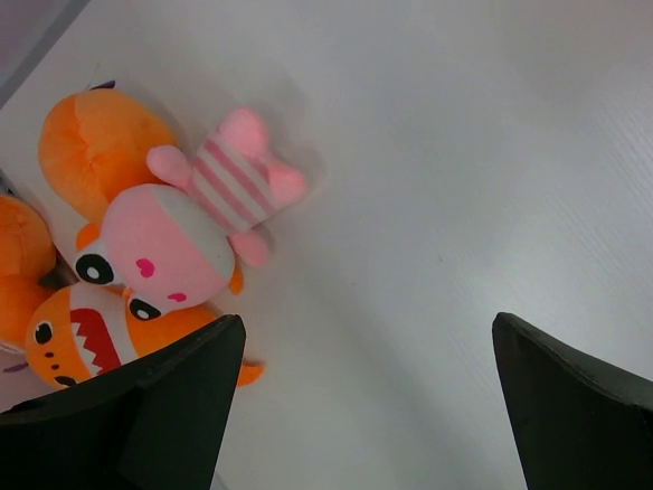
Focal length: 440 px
Estimate the straight-line distance from the gripper tips to the pink toy at <164, 243>.
[A] 49 centimeters
[B] 25 centimeters
=> B
Left of the end effector or right of it, where's the orange toy at <97, 137>?
[A] left
[B] right
=> A
How far must the arm move sideways so the gripper is aligned with the pink plush at <242, 185>?
[A] right by 11 centimeters
[B] left by 11 centimeters
=> B
Range to the pink plush at <242, 185>?
[A] 21 centimeters
[B] 37 centimeters
=> B
